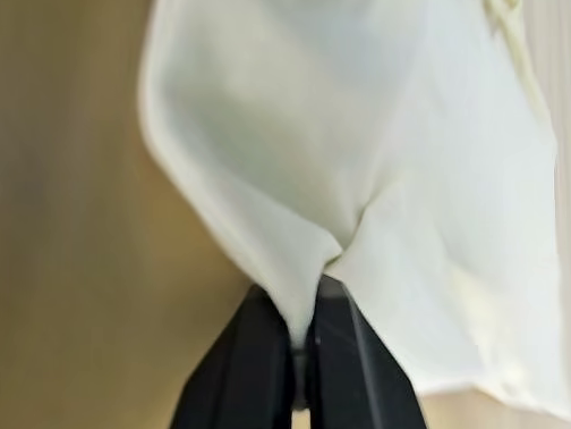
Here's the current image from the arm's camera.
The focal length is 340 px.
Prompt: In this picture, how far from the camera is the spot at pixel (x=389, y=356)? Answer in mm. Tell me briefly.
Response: Measured from the camera, the spot at pixel (x=389, y=356) is 63 millimeters away.

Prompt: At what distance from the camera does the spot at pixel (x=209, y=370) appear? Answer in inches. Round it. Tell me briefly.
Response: The camera is separated from the spot at pixel (x=209, y=370) by 2 inches.

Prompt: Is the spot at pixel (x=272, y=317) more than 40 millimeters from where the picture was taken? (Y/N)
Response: Y

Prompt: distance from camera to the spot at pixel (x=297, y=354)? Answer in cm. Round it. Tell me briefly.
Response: Seen from the camera, the spot at pixel (x=297, y=354) lies at a depth of 7 centimeters.

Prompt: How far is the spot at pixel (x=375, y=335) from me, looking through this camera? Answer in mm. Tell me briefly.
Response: The range from the camera to the spot at pixel (x=375, y=335) is 67 millimeters.

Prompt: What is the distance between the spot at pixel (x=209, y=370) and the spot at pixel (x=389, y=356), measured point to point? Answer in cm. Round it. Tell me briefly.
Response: From the spot at pixel (x=209, y=370) to the spot at pixel (x=389, y=356) it is 3 centimeters.

